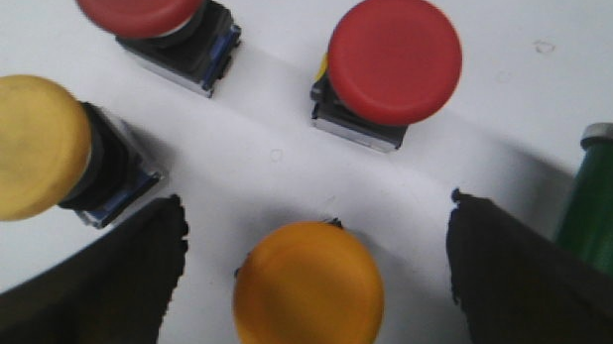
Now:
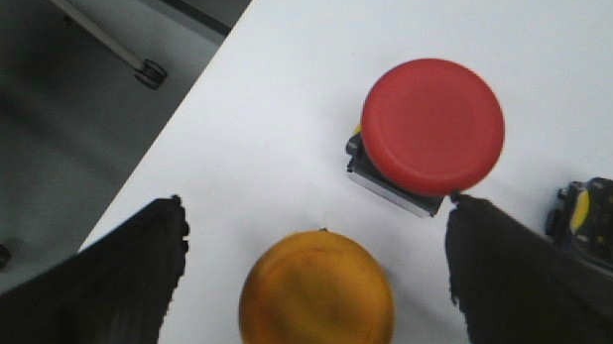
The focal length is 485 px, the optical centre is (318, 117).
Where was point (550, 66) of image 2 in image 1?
out of view
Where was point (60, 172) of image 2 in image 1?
out of view
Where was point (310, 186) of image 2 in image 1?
[101, 76]
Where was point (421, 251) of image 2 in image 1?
[208, 129]
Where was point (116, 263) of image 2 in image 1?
on the gripper
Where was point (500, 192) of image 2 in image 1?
[284, 73]
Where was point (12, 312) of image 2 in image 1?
on the gripper
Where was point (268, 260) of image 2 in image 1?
moved
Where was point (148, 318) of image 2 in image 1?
on the gripper
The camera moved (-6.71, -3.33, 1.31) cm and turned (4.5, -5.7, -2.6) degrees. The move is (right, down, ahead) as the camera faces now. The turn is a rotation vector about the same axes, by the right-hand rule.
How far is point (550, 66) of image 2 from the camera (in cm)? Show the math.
Same point in image 1: out of view, so can't triangulate
Depth ≈ 21.4 cm
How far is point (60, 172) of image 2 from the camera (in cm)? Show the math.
Same point in image 1: out of view, so can't triangulate
Depth ≈ 96.4 cm
